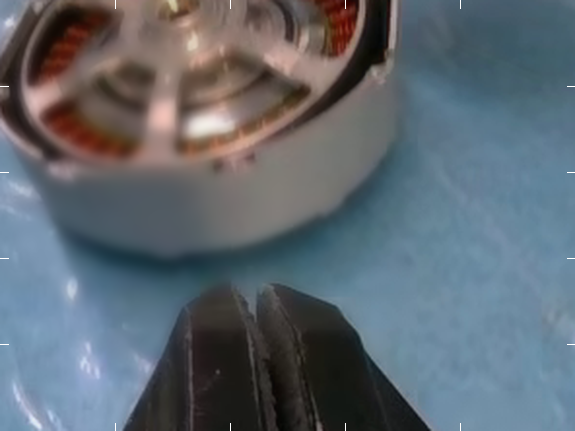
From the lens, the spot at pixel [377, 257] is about 0.167 m away.
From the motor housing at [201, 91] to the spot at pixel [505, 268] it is 0.071 m.
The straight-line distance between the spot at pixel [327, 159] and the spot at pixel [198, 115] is 0.028 m.
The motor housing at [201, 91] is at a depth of 0.160 m.
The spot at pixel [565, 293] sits 0.157 m from the camera.
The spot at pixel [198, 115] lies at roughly 0.157 m from the camera.
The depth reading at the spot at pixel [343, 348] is 0.079 m.
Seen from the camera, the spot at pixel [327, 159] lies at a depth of 0.151 m.
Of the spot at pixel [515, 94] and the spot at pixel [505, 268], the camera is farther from the spot at pixel [515, 94].
